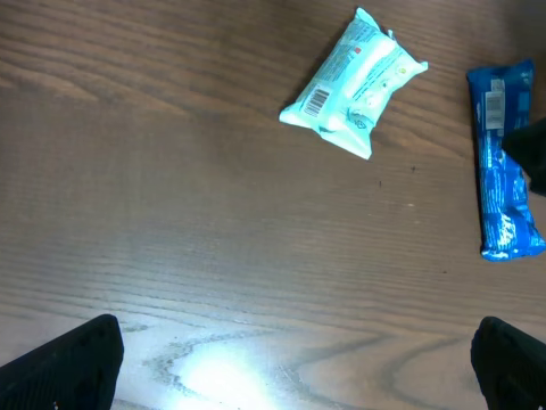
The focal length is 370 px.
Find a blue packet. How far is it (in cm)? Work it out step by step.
Position in the image: (501, 84)
Edge pixels: (500, 67), (515, 258)
Size in the image = √((515 − 500)² + (258 − 67)²) = 192 px
Actual size ≈ 18.8 cm
Depth = focal length × actual size ÷ size in the image = 370 × 18.8 ÷ 192 = 36.2 cm
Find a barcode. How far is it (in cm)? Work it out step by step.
Position in the image: (316, 101)
Edge pixels: (310, 114), (323, 88)
Size in the image = √((323 − 310)² + (114 − 88)²) = 29 px
Actual size ≈ 2.4 cm
Depth = focal length × actual size ÷ size in the image = 370 × 2.4 ÷ 29 = 30.6 cm
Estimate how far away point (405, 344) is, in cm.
35.8
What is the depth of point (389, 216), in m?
0.356
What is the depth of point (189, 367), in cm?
31.6
